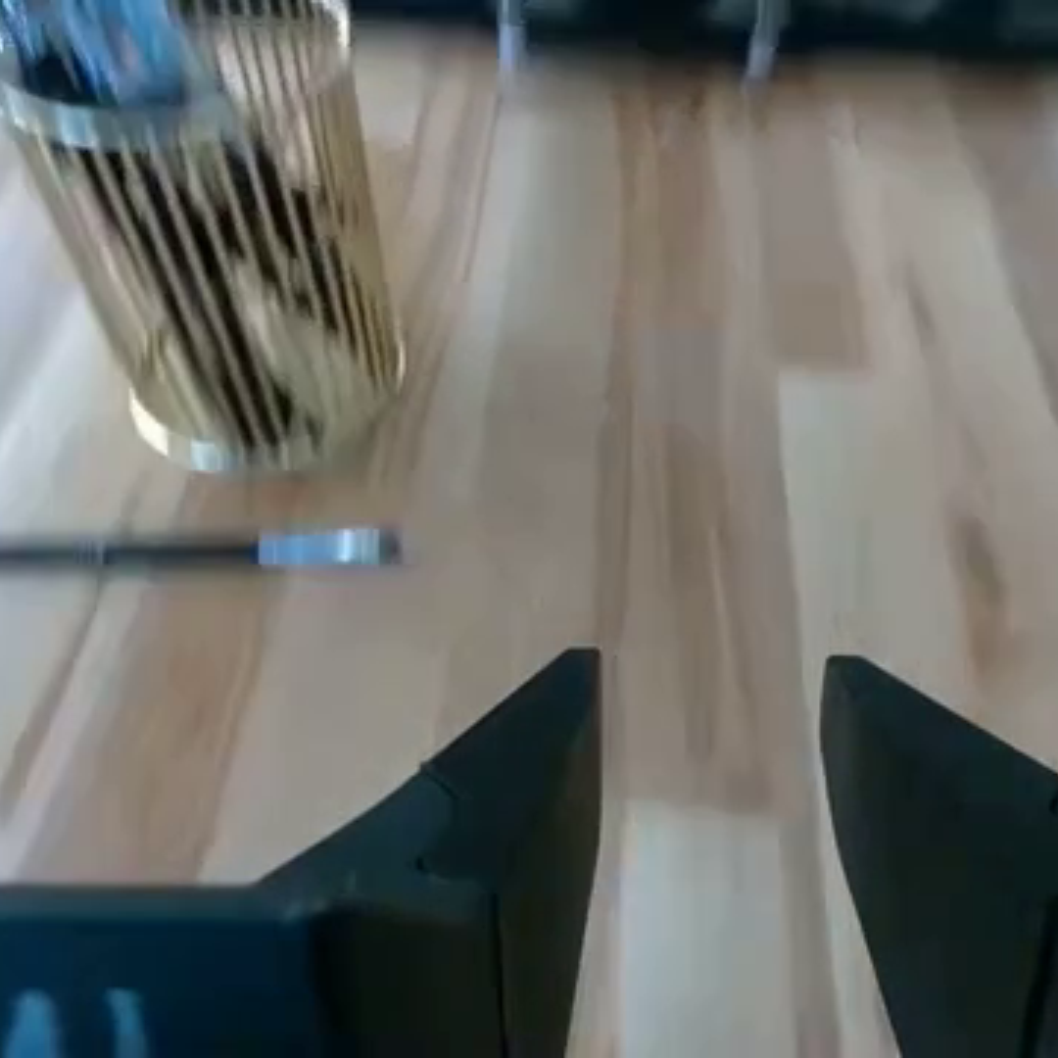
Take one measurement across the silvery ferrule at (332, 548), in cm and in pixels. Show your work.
Physical size: about 3.6 cm
Edge pixels: (260, 548), (398, 548)
Apparent size = 398 - 260 = 138 px
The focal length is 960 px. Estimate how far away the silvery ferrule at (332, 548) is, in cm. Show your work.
Depth = focal length * physical size / apparent size = 960 * 3.6 / 138 = 25.0 cm
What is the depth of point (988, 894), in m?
0.07
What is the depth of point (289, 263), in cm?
23.5
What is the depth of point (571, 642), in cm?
23.9
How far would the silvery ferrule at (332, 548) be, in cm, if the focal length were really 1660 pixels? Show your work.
Depth = focal length * physical size / apparent size = 1660 * 3.6 / 138 = 43.3 cm
